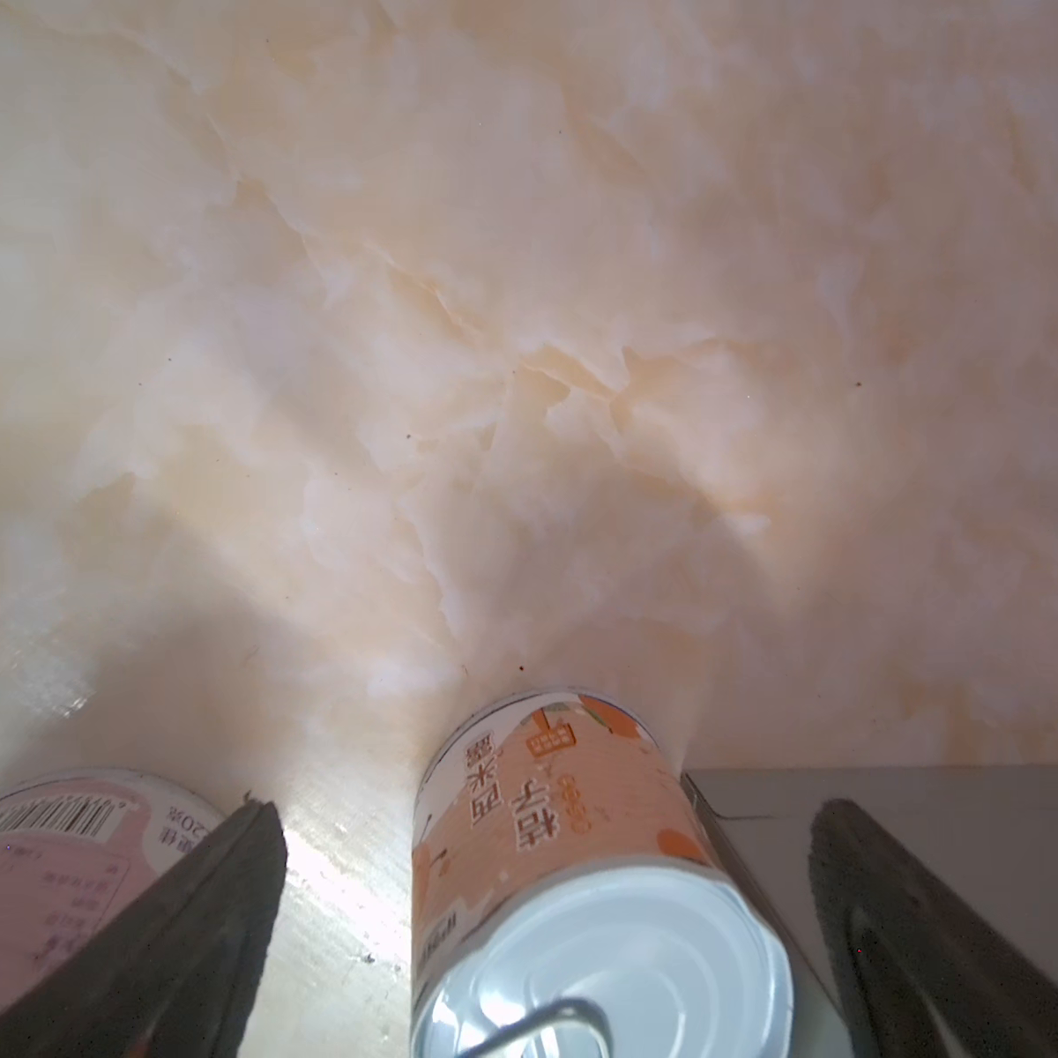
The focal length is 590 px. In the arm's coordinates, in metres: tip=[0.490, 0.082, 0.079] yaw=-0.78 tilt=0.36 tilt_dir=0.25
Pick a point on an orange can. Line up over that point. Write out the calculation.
Orange can: pixel (565, 880)
Spot straight below the gripper: (487, 667)
Gap right in the picture ~ 0.008 m
Gap up in the picture ~ -0.016 m
Picture right, in the arm's axes = (cos(yaw), sin(yaw)) = (cos(-0.78), sin(-0.78)) = (0.711, -0.703)
Picture up, in the arm's axes = (-sin(yaw), cos(yaw)) = (0.703, 0.711)
Move = gap right * picture right + gap up * picture up = 0.008 * (0.711, -0.703) + (-0.016) * (0.703, 0.711) = (-0.006, -0.017) m
New position = tip + move = (0.490, 0.082) + (-0.006, -0.017) = (0.484, 0.065) m
Length of the move = sqrt((-0.006)**2 + (-0.017)**2) = 0.018 m
Lined up to begin with (within 0.02 m)? 0.018 < 0.02, so yes
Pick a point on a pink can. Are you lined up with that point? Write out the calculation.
Pink can: pixel (34, 880)
Spot straight below the gripper: (487, 667)
Gap right in the picture ~ -0.091 m
Gap up in the picture ~ -0.020 m
Picture right, in the arm's axes = (cos(yaw), sin(yaw)) = (cos(-0.78), sin(-0.78)) = (0.711, -0.703)
Picture up, in the arm's axes = (-sin(yaw), cos(yaw)) = (0.703, 0.711)
Move = gap right * picture right + gap up * picture up = -0.091 * (0.711, -0.703) + (-0.020) * (0.703, 0.711) = (-0.079, 0.050) m
New position = tip + move = (0.490, 0.082) + (-0.079, 0.050) = (0.411, 0.132) m
Length of the move = sqrt((-0.079)**2 + 0.050**2) = 0.093 m
Lined up (within 0.02 m)? 0.093 >= 0.02, so no
